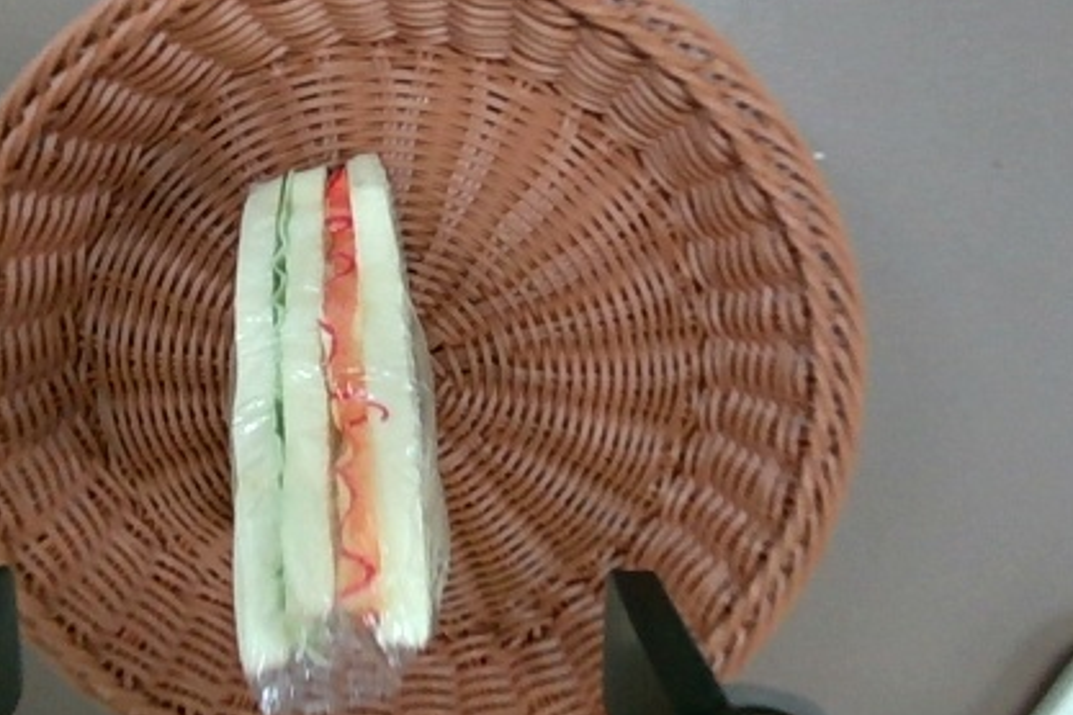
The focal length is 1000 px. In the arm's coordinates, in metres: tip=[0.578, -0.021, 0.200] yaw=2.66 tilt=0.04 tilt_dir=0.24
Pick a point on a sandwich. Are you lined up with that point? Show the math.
Sandwich: pixel (328, 433)
Spot straight below the gripper: (359, 377)
Error right in the image ≈ -0.009 m
Error up in the image ≈ -0.014 m
Image right, in the arm's axes = (cos(yaw), sin(yaw)) = (cos(2.66), sin(2.66)) = (-0.886, 0.463)
Image up, in the arm's axes = (-sin(yaw), cos(yaw)) = (-0.463, -0.886)
Move = error right * image right + error up * image up = -0.009 * (-0.886, 0.463) + (-0.014) * (-0.463, -0.886) = (0.014, 0.008) m
Goal = tip + move = (0.578, -0.021) + (0.014, 0.008) = (0.592, -0.013) m
Length of the move = sqrt(0.014^2 + 0.008^2) = 0.016 m
Lined up (within 0.02 m)? 0.016 < 0.02, so yes
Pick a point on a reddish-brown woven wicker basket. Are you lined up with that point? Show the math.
Reddish-brown woven wicker basket: pixel (641, 153)
Spot straight below the gripper: (359, 377)
Error right in the image ≈ 0.090 m
Error up in the image ≈ 0.055 m
Image right, in the arm's axes = (cos(yaw), sin(yaw)) = (cos(2.66), sin(2.66)) = (-0.886, 0.463)
Image up, in the arm's axes = (-sin(yaw), cos(yaw)) = (-0.463, -0.886)
Move = error right * image right + error up * image up = 0.090 * (-0.886, 0.463) + 0.055 * (-0.463, -0.886) = (-0.105, -0.007) m
Goal = tip + move = (0.578, -0.021) + (-0.105, -0.007) = (0.473, -0.028) m
Length of the move = sqrt((-0.105)^2 + (-0.007)^2) = 0.105 m
Lined up (within 0.02 m)? 0.105 >= 0.02, so no
